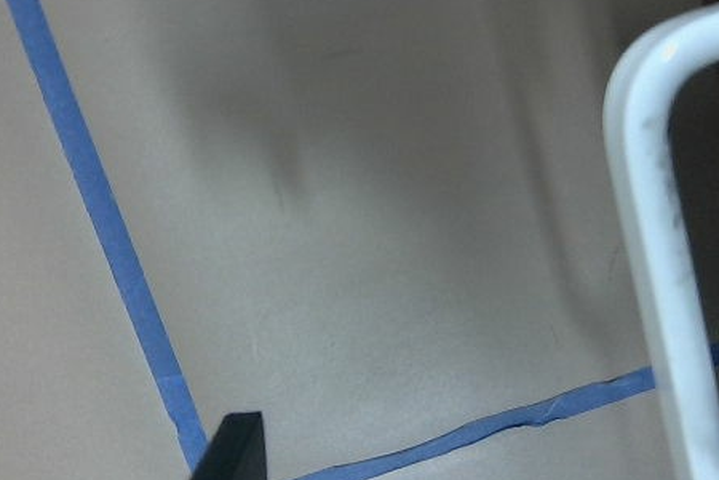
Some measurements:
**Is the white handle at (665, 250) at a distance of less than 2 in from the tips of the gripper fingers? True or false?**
False

